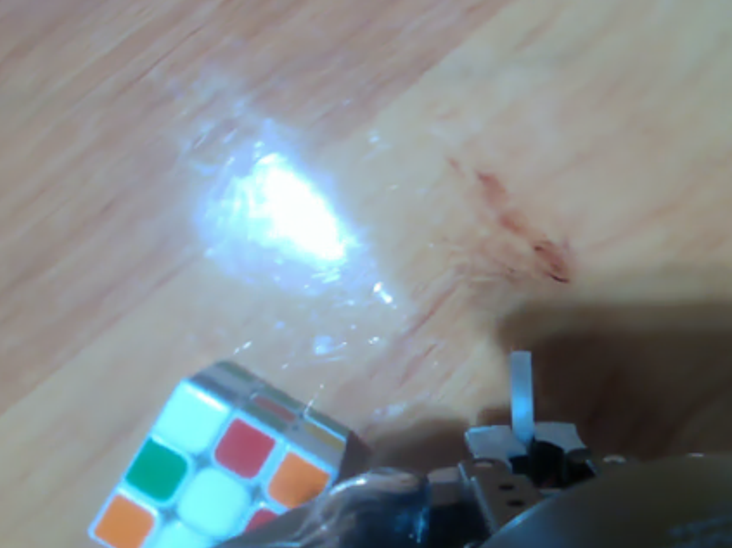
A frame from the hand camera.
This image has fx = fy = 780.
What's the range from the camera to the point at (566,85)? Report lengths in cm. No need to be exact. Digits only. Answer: 29
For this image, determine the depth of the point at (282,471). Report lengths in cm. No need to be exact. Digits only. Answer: 23
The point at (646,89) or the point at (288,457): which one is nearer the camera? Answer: point at (288,457)
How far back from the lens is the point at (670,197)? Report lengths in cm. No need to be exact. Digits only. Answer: 28
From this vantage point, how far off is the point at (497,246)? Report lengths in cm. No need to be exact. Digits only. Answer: 29
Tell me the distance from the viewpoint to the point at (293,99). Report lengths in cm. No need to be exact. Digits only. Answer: 29
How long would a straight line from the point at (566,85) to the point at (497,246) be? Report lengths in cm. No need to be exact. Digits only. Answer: 6
